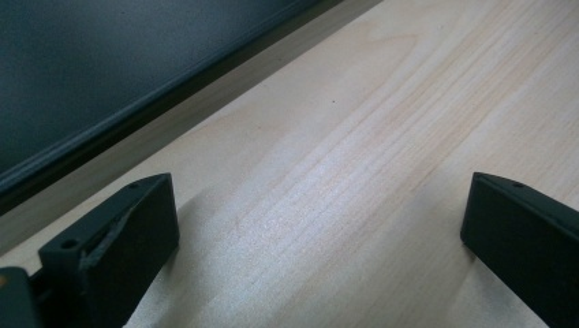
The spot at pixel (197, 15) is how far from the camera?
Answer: 0.169 m
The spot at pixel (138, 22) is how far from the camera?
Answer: 0.168 m
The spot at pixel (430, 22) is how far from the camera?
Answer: 0.164 m
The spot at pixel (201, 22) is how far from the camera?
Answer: 0.167 m
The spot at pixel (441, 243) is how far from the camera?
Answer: 0.102 m
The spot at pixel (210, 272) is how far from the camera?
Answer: 0.106 m
